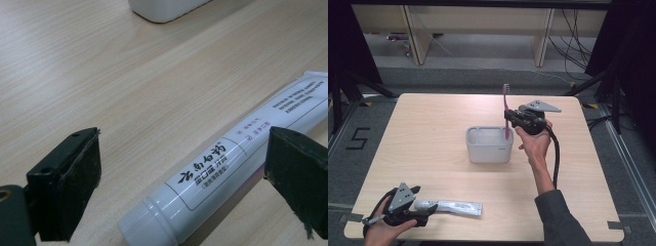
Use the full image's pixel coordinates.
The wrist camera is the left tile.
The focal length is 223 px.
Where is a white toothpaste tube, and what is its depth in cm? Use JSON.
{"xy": [235, 169], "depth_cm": 12.1}
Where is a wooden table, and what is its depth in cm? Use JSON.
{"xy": [76, 77], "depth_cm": 20.2}
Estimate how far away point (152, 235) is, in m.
0.103
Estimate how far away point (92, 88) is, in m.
0.193
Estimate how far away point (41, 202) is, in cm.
6.2
